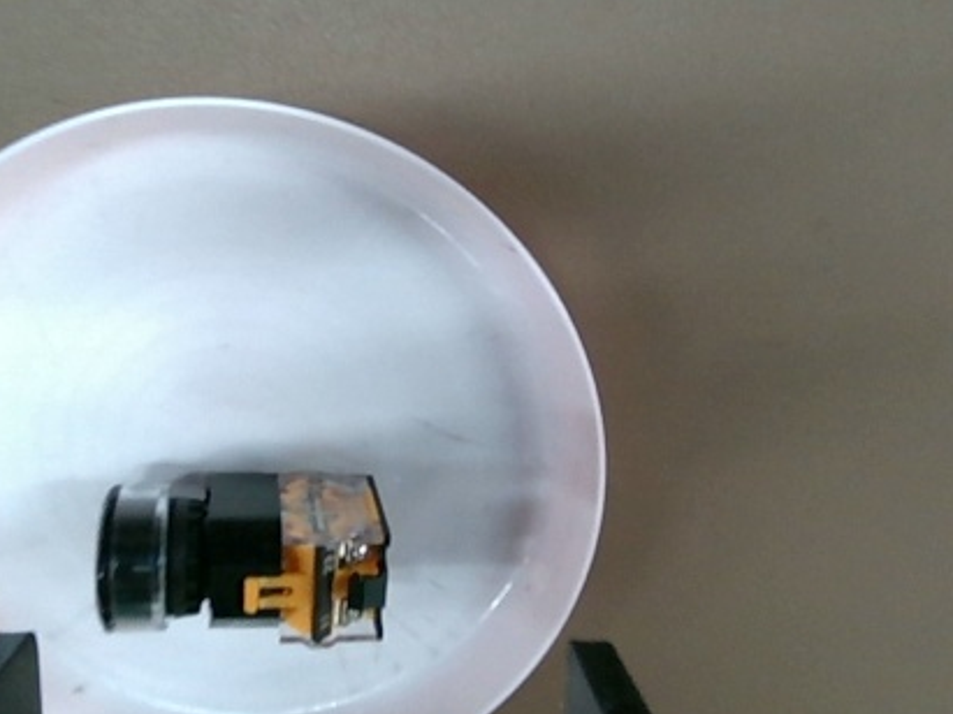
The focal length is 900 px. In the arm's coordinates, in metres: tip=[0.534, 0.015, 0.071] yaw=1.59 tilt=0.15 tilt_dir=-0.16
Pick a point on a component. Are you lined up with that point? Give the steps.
Component: at (284, 550)
Spot straight below the gripper: (324, 551)
Offset right in the image ~ -0.010 m
Offset up in the image ~ 0.000 m
Image right, in the arm's axes = (cos(yaw), sin(yaw)) = (cos(1.59), sin(1.59)) = (-0.019, 1.000)
Image up, in the arm's axes = (-sin(yaw), cos(yaw)) = (-1.000, -0.019)
Move = offset right * image right + offset up * image up = -0.010 * (-0.019, 1.000) + 0.000 * (-1.000, -0.019) = (0.000, -0.010) m
Goal = tip + move = (0.534, 0.015) + (0.000, -0.010) = (0.534, 0.005) m
Length of the move = sqrt(0.000**2 + (-0.010)**2) = 0.010 m
Lined up (within 0.02 m)? 0.010 < 0.02, so yes
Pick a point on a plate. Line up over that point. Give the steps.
Plate: at (165, 290)
Spot straight below the gripper: (324, 551)
Offset right in the image ~ -0.041 m
Offset up in the image ~ 0.054 m
Image right, in the arm's axes = (cos(yaw), sin(yaw)) = (cos(1.59), sin(1.59)) = (-0.019, 1.000)
Image up, in the arm's axes = (-sin(yaw), cos(yaw)) = (-1.000, -0.019)
Move = offset right * image right + offset up * image up = -0.041 * (-0.019, 1.000) + 0.054 * (-1.000, -0.019) = (-0.053, -0.042) m
Goal = tip + move = (0.534, 0.015) + (-0.053, -0.042) = (0.481, -0.027) m
Length of the move = sqrt((-0.053)**2 + (-0.042)**2) = 0.068 m
Already lined up (within 0.02 m)? 0.068 >= 0.02, so no
